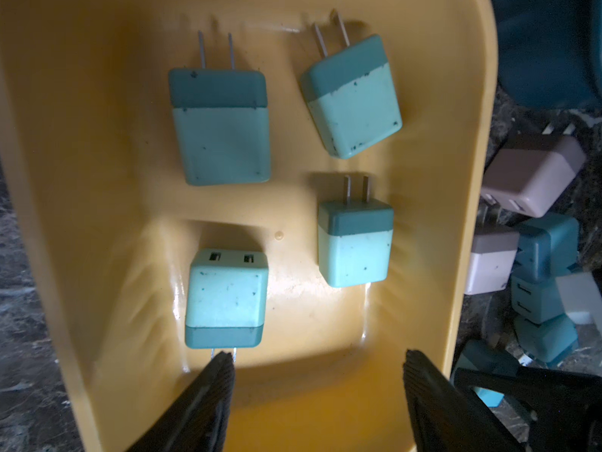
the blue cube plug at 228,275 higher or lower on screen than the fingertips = higher
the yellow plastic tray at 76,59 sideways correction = 8.7 cm left
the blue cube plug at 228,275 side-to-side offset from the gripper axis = 4.5 cm left
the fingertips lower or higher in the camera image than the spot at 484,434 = higher
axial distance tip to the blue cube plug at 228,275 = 4.3 cm
